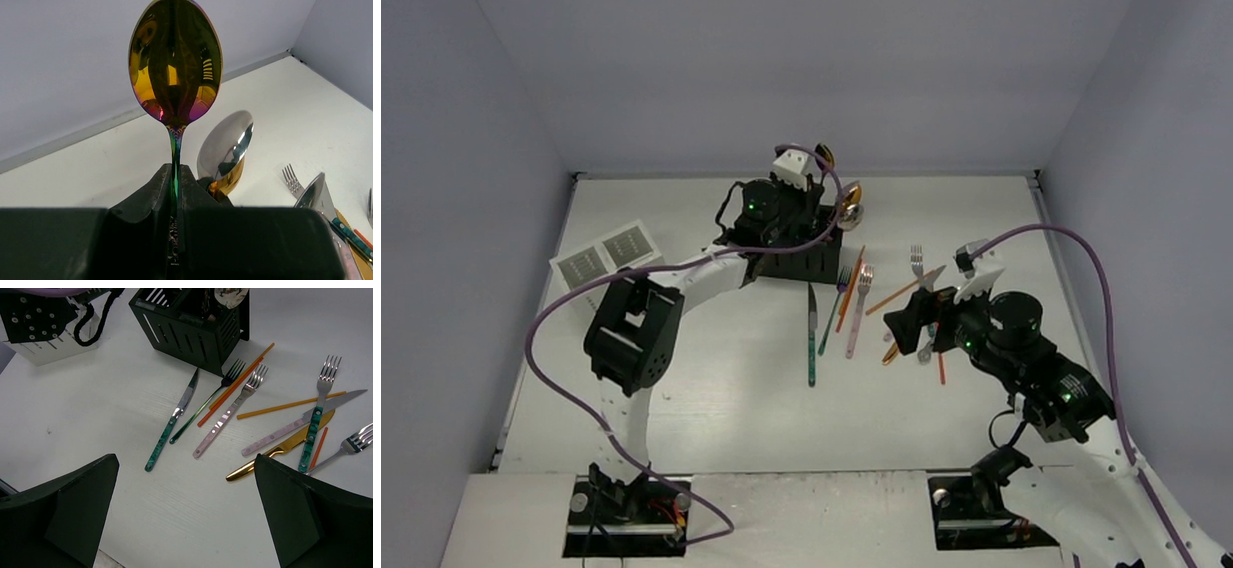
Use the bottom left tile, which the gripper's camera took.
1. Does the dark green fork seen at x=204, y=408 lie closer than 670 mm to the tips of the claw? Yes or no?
Yes
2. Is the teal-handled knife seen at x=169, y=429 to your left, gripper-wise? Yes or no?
Yes
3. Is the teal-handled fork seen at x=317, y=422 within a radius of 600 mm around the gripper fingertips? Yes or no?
Yes
